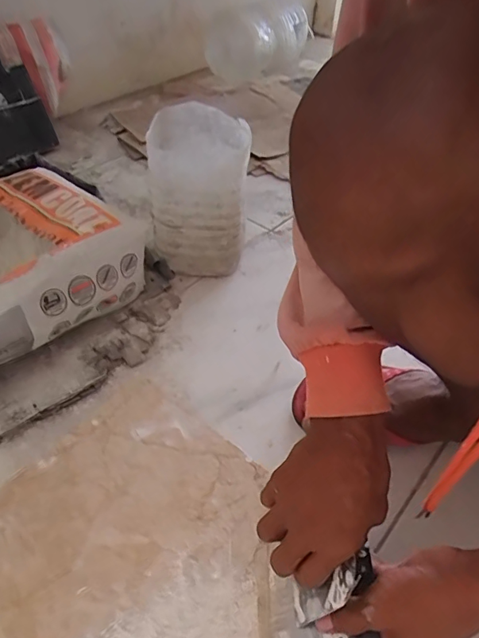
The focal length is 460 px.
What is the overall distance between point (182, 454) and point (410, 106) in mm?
408

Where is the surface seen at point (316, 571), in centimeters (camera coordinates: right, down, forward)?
(5.6, 18.4, 33.5)

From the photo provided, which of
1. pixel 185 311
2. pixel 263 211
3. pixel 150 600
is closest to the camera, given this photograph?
pixel 150 600

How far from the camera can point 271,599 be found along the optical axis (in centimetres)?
39.0

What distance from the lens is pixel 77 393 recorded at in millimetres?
522

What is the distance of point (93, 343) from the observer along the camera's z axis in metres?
0.582

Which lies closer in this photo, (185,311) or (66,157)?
(185,311)

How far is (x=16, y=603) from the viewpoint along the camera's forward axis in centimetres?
38.3

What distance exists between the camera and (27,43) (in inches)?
32.59

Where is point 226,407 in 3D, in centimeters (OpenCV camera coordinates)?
(-1.6, 10.3, 53.5)

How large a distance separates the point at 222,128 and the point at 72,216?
0.249 metres

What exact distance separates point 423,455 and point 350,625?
21.9 centimetres

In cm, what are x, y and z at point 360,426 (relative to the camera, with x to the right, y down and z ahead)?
(8.6, 7.6, 32.5)

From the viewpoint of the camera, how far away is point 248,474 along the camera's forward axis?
0.469m

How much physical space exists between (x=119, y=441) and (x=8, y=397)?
141 mm

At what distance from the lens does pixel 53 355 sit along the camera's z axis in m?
0.567

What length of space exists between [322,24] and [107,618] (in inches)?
67.50

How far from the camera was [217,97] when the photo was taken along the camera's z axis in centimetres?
115.1

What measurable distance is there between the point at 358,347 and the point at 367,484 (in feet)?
0.313

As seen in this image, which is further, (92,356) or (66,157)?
(66,157)

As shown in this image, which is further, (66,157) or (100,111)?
(100,111)

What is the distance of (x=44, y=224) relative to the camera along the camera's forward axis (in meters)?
0.552

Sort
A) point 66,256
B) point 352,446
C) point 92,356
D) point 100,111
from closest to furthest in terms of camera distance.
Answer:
point 352,446
point 66,256
point 92,356
point 100,111
